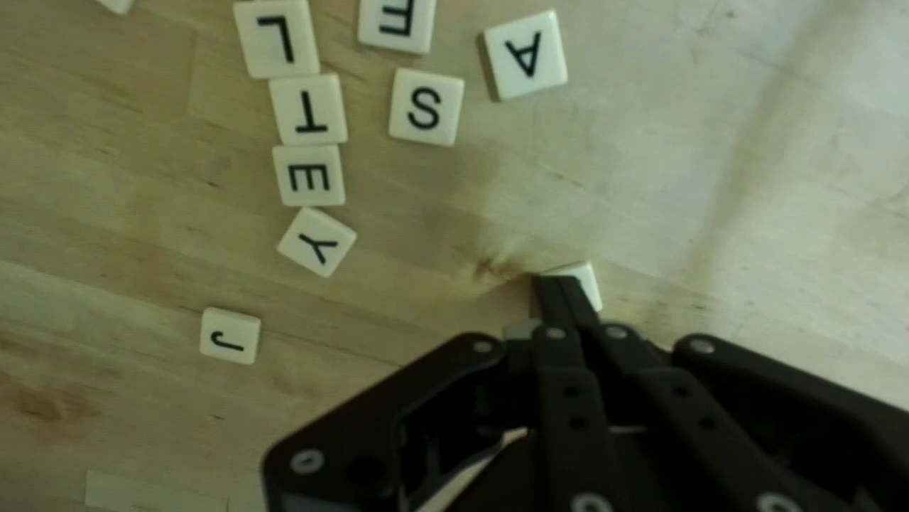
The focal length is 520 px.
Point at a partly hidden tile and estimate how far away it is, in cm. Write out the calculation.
Pixel: (275, 27)
Edges: (241, 44), (313, 32)
Size in pixels = √((313 - 241)² + (44 - 32)²) = 73 px
Physical size ≈ 1.9 cm
Depth = focal length · physical size / size in pixels = 520 · 1.9 / 73 = 13.5 cm
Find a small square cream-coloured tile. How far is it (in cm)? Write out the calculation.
Pixel: (317, 242)
Edges: (290, 226), (343, 257)
Size in pixels = √((343 - 290)² + (257 - 226)²) = 61 px
Physical size ≈ 1.9 cm
Depth = focal length · physical size / size in pixels = 520 · 1.9 / 61 = 16.2 cm
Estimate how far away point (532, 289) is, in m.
0.17
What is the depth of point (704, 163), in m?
0.15
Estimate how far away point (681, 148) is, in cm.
15.3
